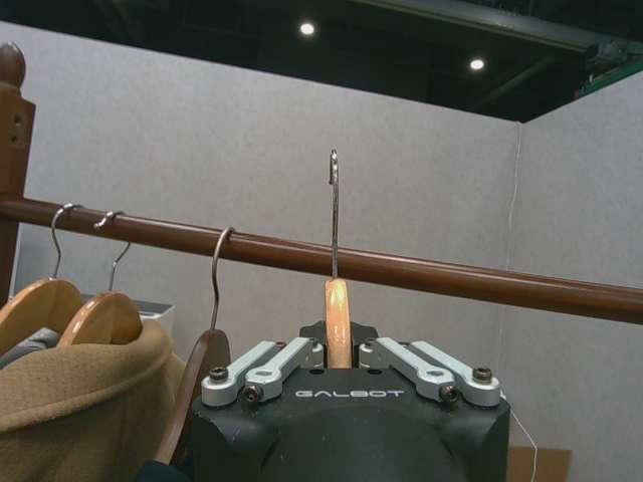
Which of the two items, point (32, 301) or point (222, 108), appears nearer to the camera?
point (32, 301)

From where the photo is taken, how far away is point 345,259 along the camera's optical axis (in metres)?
0.304

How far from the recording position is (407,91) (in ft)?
14.637

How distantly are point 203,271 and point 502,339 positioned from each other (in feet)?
5.021

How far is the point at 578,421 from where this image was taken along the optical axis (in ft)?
4.923

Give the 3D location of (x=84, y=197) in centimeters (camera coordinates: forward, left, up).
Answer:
(180.2, 107.4, 21.4)

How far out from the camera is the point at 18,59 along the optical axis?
380mm

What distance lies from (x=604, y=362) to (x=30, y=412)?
68.52 inches

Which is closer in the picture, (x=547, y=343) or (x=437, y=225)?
(x=547, y=343)

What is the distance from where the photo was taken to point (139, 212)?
1.829 meters

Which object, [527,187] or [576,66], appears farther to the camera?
[576,66]

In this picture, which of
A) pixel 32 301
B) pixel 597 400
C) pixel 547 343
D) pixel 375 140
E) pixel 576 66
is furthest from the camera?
pixel 576 66

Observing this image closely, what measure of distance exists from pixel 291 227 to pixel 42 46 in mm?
1393

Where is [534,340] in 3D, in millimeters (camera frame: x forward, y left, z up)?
(1778, -984, -442)

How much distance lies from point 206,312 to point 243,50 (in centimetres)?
270.4

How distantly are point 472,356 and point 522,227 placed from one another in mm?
707

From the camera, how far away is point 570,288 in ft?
0.916

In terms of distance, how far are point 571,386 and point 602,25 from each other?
3.976m

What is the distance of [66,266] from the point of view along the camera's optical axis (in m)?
1.739

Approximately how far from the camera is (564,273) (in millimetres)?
1668

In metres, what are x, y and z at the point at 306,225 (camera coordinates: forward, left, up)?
(1.937, 0.054, 0.090)

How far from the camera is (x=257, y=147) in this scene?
189.9 cm

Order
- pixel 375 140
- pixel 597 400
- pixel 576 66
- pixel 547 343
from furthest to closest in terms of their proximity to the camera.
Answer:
pixel 576 66 → pixel 375 140 → pixel 547 343 → pixel 597 400
